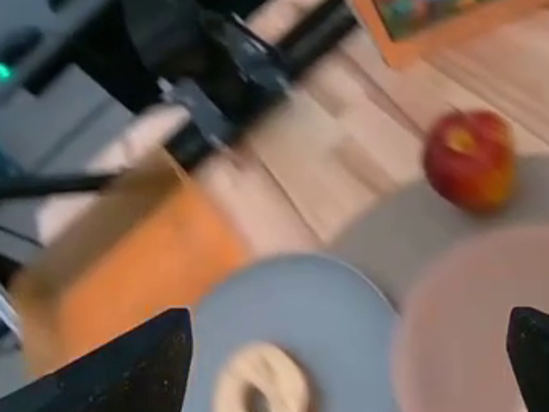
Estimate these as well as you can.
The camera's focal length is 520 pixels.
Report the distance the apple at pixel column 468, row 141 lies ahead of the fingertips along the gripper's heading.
The forward distance from the fingertips along the gripper's pointing direction to the apple at pixel column 468, row 141 is 29 centimetres.

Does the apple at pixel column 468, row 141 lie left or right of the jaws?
Relative to the gripper, the apple at pixel column 468, row 141 is on the right.

